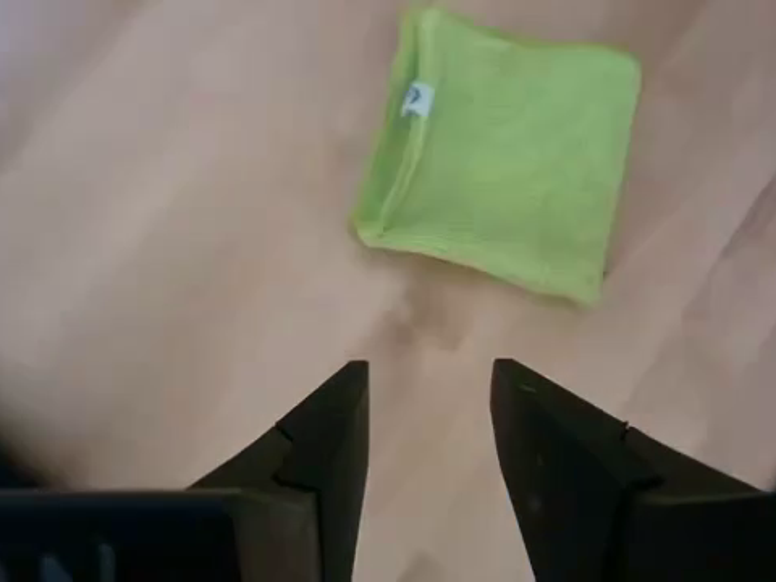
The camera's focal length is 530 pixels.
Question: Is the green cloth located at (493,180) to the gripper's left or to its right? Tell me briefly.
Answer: Should be right.

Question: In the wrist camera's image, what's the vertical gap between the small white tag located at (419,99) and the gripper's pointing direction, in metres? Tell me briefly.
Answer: Around 0.059 m up, I think.

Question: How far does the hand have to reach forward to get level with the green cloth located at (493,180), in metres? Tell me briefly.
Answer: 0.221 m ahead.

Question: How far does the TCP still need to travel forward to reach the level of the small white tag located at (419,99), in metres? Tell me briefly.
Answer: 0.229 m in the pointing direction.

